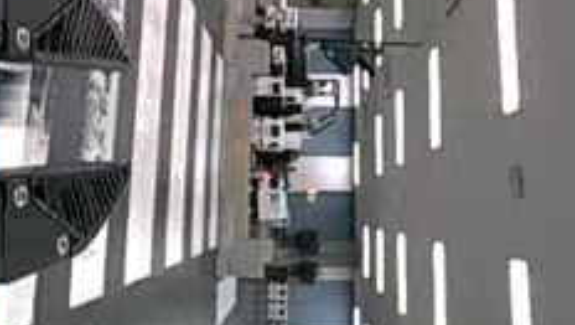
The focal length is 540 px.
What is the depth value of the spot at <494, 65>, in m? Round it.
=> 4.7 m
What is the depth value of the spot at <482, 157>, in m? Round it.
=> 5.0 m
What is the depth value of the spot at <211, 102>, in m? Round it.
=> 5.7 m
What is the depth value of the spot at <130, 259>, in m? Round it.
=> 3.2 m
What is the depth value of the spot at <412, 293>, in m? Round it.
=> 7.7 m
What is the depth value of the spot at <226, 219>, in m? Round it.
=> 6.8 m
